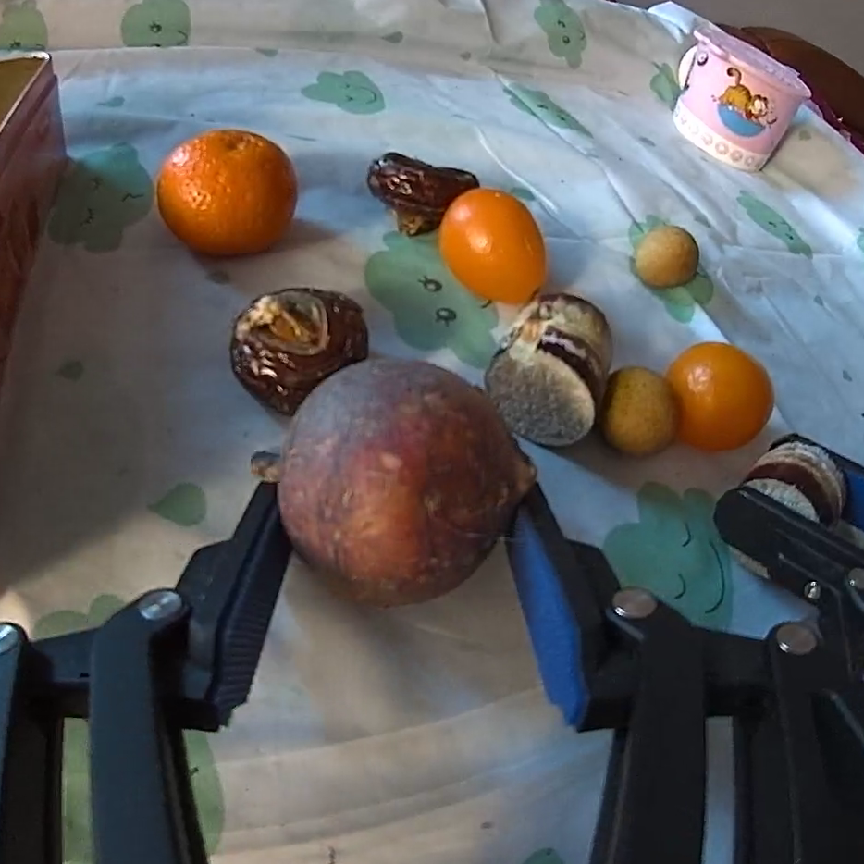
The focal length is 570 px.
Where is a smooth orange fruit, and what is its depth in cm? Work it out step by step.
Position in the image: (493, 249)
Endpoints: (459, 281), (529, 211)
Apparent size = √((529 - 459)² + (281 - 211)²) = 99 px
Physical size ≈ 3.3 cm
Distance = focal length × physical size / apparent size = 570 × 3.3 / 99 = 19.0 cm
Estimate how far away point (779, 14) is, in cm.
190.1
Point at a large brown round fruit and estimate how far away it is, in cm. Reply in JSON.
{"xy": [405, 474], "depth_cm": 9.1}
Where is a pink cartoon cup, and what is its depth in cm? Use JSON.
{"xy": [739, 103], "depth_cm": 32.1}
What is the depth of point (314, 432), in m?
0.098
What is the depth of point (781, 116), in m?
0.318
